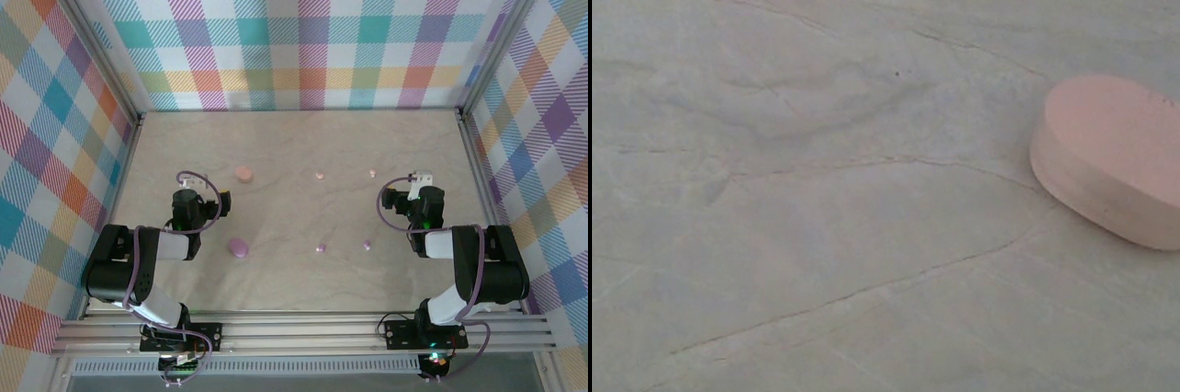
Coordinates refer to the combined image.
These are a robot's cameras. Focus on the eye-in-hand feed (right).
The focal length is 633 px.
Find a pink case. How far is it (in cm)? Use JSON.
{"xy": [1143, 161], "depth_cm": 17.0}
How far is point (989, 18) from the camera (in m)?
0.25
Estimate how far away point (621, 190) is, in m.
0.19
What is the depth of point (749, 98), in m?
0.22
